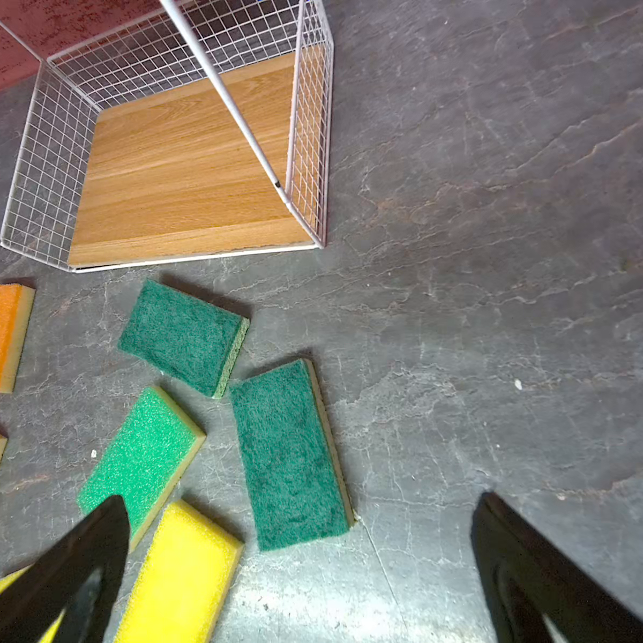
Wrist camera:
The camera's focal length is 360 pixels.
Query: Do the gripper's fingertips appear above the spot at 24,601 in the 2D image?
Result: Yes.
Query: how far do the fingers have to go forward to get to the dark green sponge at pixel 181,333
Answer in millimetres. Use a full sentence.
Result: Projected onto the approach axis, the distance from the fingertips to the dark green sponge at pixel 181,333 comes to 219 mm.
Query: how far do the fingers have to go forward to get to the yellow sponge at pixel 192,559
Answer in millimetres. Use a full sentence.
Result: Projected onto the approach axis, the distance from the fingertips to the yellow sponge at pixel 192,559 comes to 105 mm.
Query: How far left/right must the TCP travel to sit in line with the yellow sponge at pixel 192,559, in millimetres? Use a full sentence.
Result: The horizontal offset in the image from the tool tip to the yellow sponge at pixel 192,559 is 76 mm to the left.
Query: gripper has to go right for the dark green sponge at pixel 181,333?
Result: No
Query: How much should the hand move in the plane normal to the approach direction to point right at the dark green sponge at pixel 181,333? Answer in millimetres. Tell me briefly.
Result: You'd move 97 mm to the left and 72 mm down.
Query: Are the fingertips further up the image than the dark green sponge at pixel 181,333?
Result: No.
